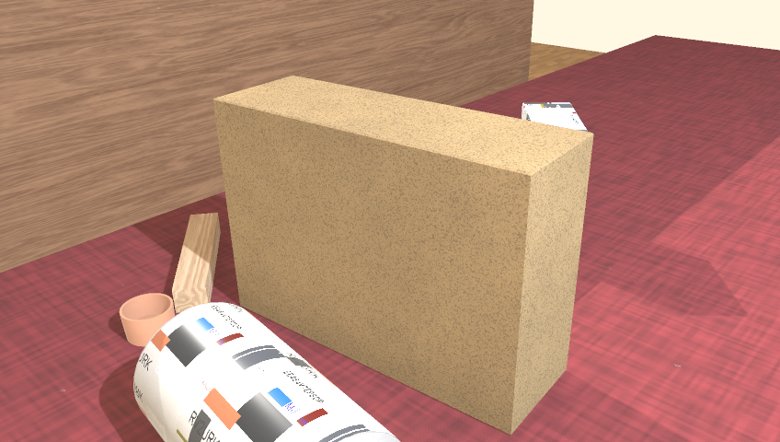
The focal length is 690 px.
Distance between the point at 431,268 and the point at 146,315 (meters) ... 0.20 meters
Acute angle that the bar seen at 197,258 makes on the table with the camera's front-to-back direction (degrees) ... 8°
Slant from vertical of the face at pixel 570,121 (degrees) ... 90°
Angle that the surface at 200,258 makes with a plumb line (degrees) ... 90°
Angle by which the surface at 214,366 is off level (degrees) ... 19°
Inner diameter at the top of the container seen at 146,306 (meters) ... 0.03 meters
